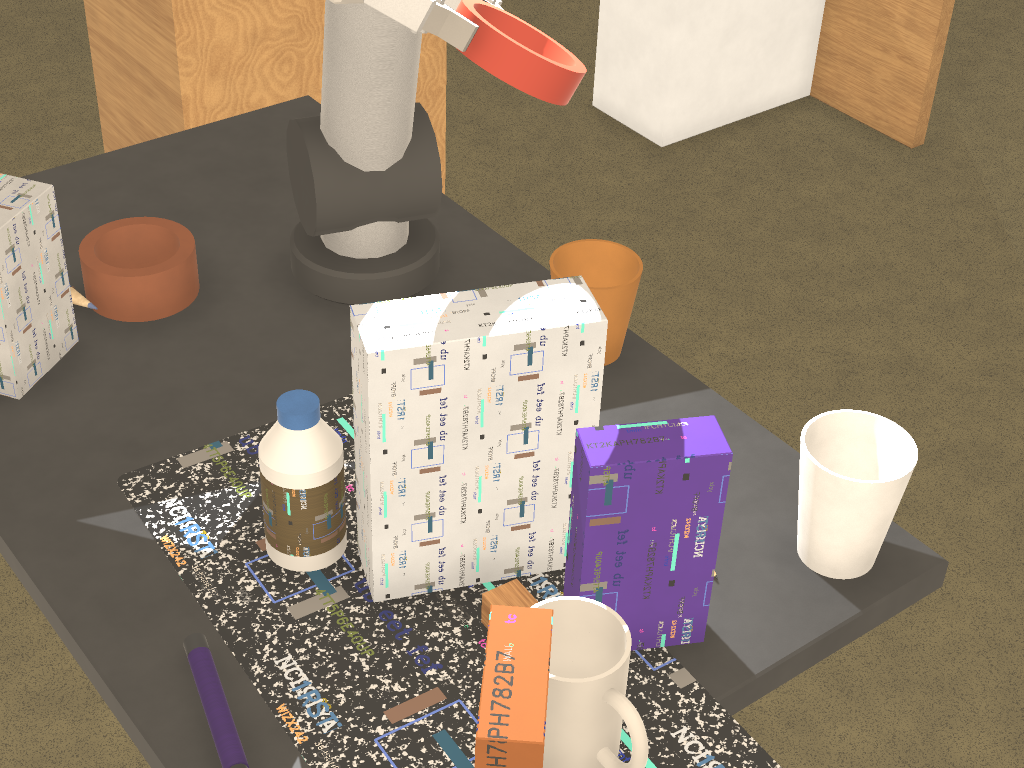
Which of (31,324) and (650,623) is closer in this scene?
(650,623)

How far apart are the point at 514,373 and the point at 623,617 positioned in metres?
0.187

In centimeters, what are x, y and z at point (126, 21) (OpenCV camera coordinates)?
(-57.5, -54.0, 230.7)

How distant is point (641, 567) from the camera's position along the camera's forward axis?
1.036 m

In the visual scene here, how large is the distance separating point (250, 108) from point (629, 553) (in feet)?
4.842

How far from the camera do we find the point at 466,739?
1.016m

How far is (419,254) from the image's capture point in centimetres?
142.5

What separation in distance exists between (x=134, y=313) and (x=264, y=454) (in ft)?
1.142

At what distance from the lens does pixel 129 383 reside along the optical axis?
1.311 meters

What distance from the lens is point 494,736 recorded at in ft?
2.615

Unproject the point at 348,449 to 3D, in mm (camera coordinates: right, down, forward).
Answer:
(-132, 53, 1250)

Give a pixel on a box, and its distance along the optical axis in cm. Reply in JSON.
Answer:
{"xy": [470, 431], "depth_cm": 104.2}

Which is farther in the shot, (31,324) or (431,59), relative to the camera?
(431,59)

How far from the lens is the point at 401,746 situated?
1.010 metres

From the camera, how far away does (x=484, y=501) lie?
1084 millimetres

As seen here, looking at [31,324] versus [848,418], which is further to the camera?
[31,324]

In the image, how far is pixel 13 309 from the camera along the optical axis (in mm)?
1248

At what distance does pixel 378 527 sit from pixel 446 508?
0.049 m
